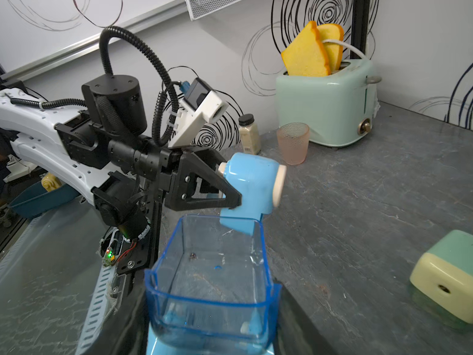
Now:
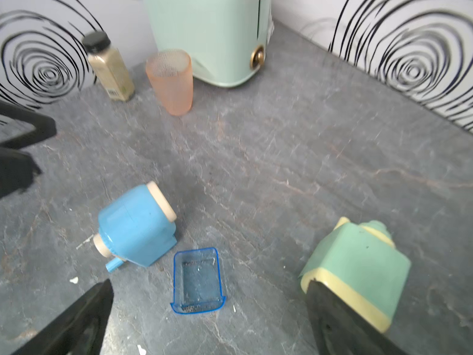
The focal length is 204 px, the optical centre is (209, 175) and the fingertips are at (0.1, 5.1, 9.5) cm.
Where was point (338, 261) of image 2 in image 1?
[444, 249]
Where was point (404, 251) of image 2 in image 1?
out of view
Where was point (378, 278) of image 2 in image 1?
out of view
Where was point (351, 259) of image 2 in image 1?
[457, 250]
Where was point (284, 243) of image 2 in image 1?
[394, 260]
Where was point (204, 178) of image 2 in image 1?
[316, 206]
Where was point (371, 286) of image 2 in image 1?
out of view
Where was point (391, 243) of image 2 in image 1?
out of view
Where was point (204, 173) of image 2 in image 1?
[316, 202]
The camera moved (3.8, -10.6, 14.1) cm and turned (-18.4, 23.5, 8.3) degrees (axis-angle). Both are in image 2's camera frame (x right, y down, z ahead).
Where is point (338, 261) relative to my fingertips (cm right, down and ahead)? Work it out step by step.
Same point in image 1: (444, 249)
Lens distortion: small
With the camera's turn undone = (444, 249) rotated by (18.4, -23.5, -8.3) degrees = (304, 151)
Shift in y = 151 − 261 = -110 px
Pixels from centre = 151 − 175 = -24 px
Depth = (focal length × move down − pixels from centre × move ahead) / shift = (204 × (-10.6) − (-24) × 14.1) / (-110) = (-2162.4 − (-338.4)) / (-110) = -1824 / (-110) = 16.6 cm
Right of the camera ≈ 10.6 cm
Down from the camera ≈ 6.5 cm
Offset = (right, down, depth) − fingertips = (10.6, 6.5, 16.6) − (0.1, 5.1, 9.5) = (10.5, 1.4, 7.1) cm
Would closing now pinch that exact spot? no
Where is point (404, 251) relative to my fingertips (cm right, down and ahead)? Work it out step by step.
Same point in image 1: out of view, so can't triangulate
Estimated depth ≈ 23.2 cm
Right of the camera ≈ 22.2 cm
Down from the camera ≈ 8.1 cm
Offset = (right, down, depth) − fingertips = (22.2, 8.1, 23.2) − (0.1, 5.1, 9.5) = (22.1, 3.0, 13.7) cm
Would closing now pinch that exact spot? no
